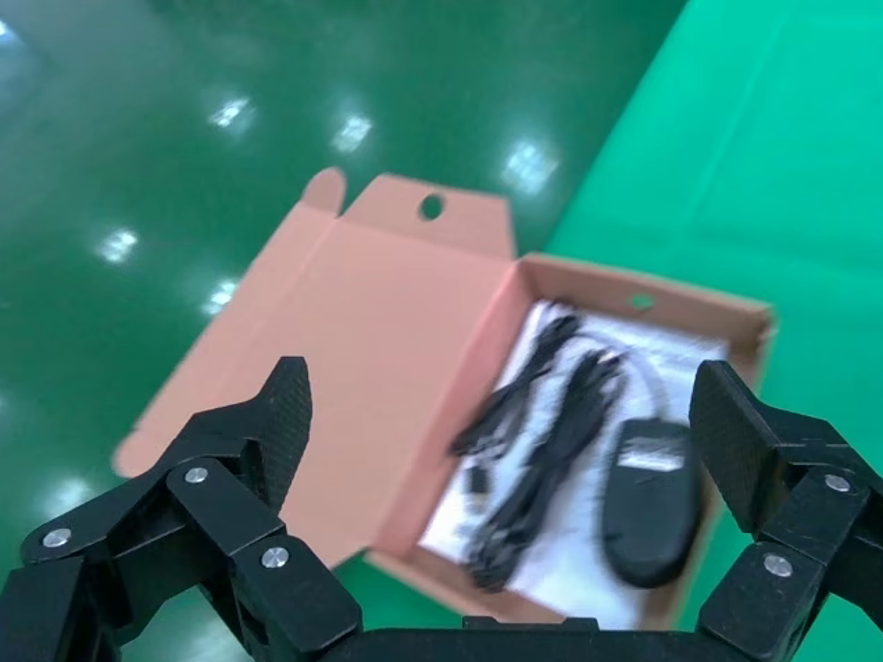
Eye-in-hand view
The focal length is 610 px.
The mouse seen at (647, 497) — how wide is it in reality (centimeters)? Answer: The mouse seen at (647, 497) is approximately 5.8 cm in width.
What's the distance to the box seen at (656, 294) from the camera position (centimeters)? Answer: Relative to the camera, the box seen at (656, 294) sits at a depth of 40.2 cm.
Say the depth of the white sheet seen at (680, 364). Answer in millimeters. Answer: The white sheet seen at (680, 364) has a depth from the camera of 404 mm.
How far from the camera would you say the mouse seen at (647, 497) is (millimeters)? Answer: From the viewpoint of this photo, the mouse seen at (647, 497) is 358 mm away.
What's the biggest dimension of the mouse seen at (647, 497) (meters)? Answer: The span of the mouse seen at (647, 497) along its longest direction is 0.100 m.
